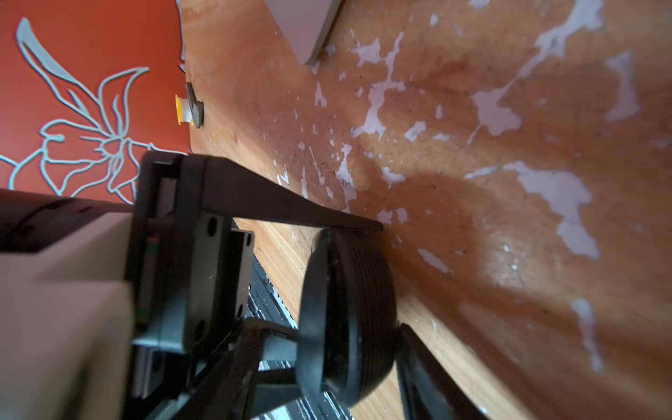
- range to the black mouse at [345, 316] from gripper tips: 2 centimetres
